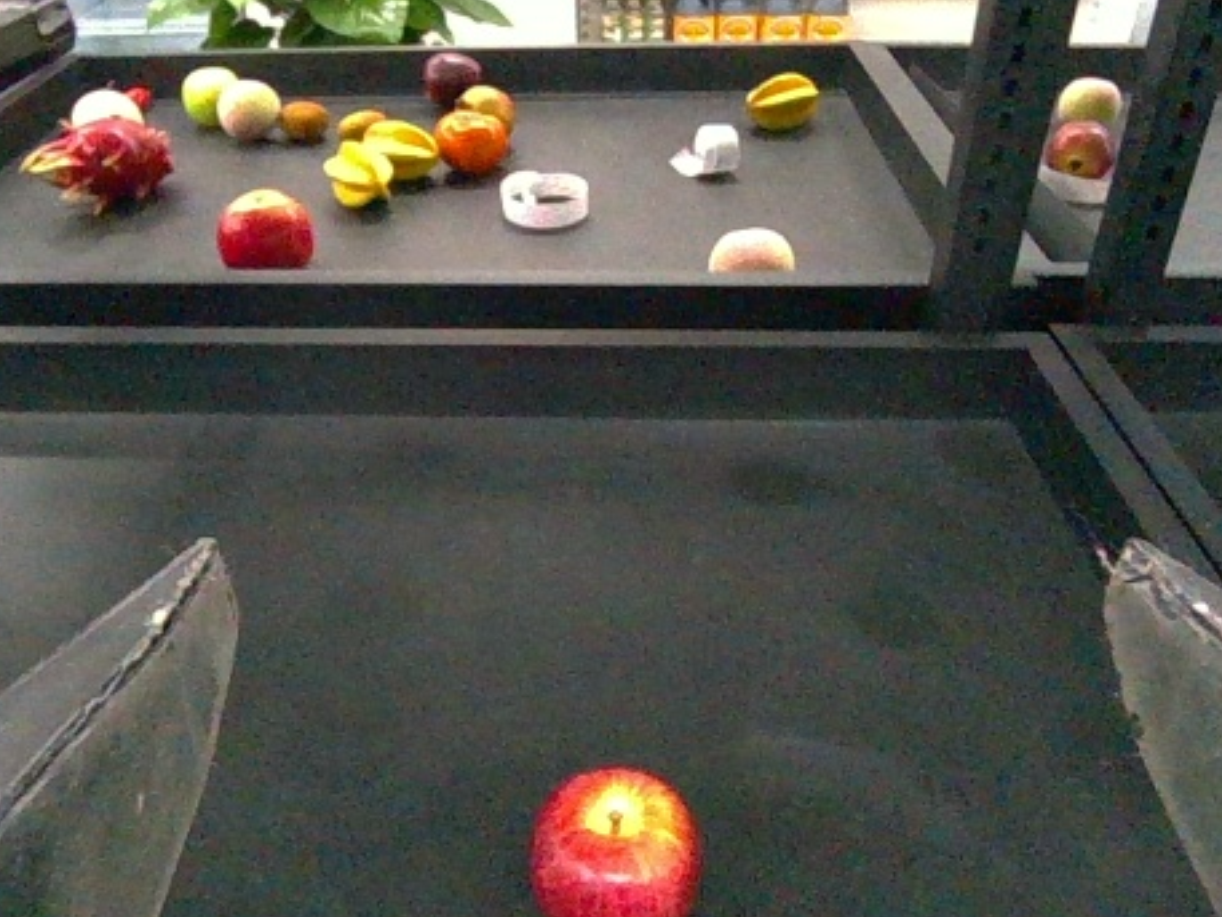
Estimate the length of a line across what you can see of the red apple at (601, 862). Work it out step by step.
Actual size ≈ 7.6 cm
Endpoints: (530, 862), (701, 862)
Apparent size = 701 − 530 = 171 px
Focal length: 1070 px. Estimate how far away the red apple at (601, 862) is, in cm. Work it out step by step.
Distance from the camera = focal length × actual size / apparent size = 1070 × 7.6 / 171 = 47.6 cm
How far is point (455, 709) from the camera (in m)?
0.60
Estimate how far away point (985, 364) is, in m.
0.81
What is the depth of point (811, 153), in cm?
131.6
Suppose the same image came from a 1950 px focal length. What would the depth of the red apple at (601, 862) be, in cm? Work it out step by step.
Distance from the camera = focal length × actual size / apparent size = 1950 × 7.6 / 171 = 86.7 cm
